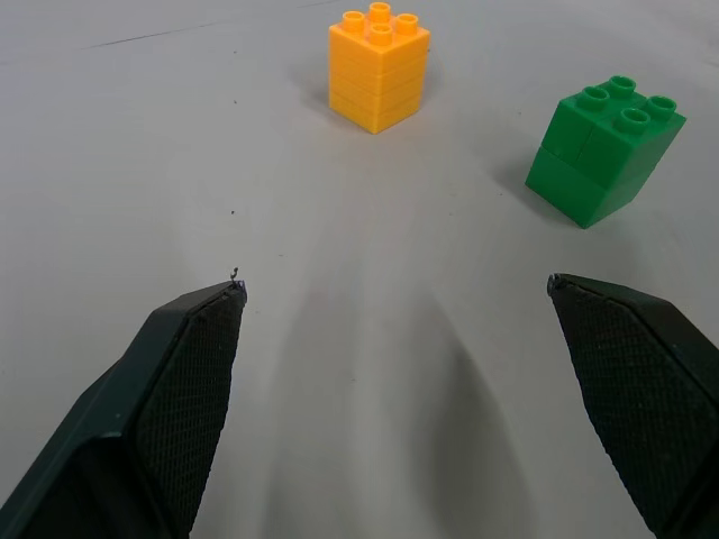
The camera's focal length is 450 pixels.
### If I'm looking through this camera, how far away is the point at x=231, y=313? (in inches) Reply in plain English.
In this image, the depth of the point at x=231, y=313 is roughly 3.7 in.

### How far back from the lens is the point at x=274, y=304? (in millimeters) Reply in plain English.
From the viewpoint of this photo, the point at x=274, y=304 is 140 mm away.

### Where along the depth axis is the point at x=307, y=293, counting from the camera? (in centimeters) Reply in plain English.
From the lens, the point at x=307, y=293 is about 14.3 cm away.

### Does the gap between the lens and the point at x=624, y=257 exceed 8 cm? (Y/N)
Y

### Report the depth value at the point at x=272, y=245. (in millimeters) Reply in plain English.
In camera coordinates, the point at x=272, y=245 has a depth of 155 mm.

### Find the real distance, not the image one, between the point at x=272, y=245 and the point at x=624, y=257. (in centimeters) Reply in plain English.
The straight-line distance between the point at x=272, y=245 and the point at x=624, y=257 is 12.6 cm.

